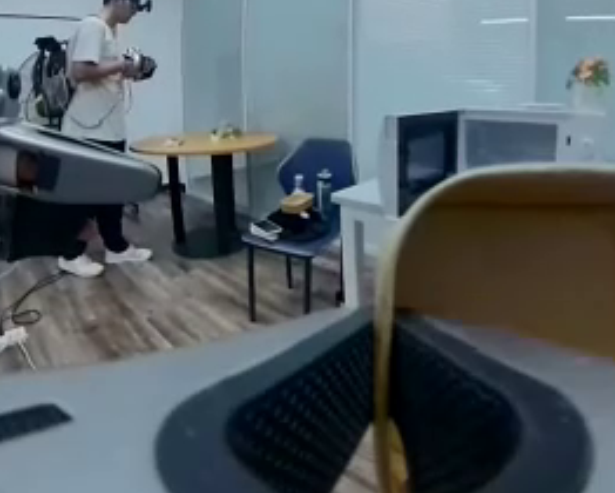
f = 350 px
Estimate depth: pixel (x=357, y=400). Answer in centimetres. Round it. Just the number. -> 11
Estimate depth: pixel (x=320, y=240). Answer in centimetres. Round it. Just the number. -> 158
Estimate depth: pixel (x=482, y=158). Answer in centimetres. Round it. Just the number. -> 95
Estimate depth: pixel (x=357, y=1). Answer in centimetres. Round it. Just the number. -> 174
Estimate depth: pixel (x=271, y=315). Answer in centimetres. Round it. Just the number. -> 181
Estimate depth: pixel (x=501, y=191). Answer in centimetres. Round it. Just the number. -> 11
